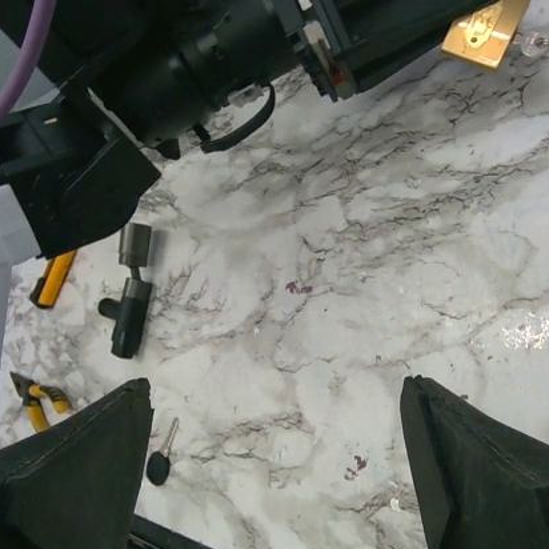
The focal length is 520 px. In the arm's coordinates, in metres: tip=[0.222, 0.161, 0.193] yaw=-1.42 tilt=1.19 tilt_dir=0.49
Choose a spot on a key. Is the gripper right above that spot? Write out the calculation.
Key: pixel (157, 469)
Where the gripper would land: (501, 408)
Error right in the image ≈ -0.303 m
Error up in the image ≈ -0.044 m
Image right, in the arm's axes = (cos(yaw), sin(yaw)) = (cos(-1.42), sin(-1.42)) = (0.150, -0.989)
Image up, in the arm's axes = (-sin(yaw), cos(yaw)) = (0.989, 0.150)
Move = error right · image right + error up · image up = -0.303 · (0.150, -0.989) + (-0.044) · (0.989, 0.150) = (-0.089, 0.293) m
New position = tip + move = (0.222, 0.161) + (-0.089, 0.293) = (0.133, 0.454) m
Distance to move = √((-0.089)² + 0.293²) = 0.306 m
Lined up (within 0.02 m)? 0.306 ≥ 0.02, so no
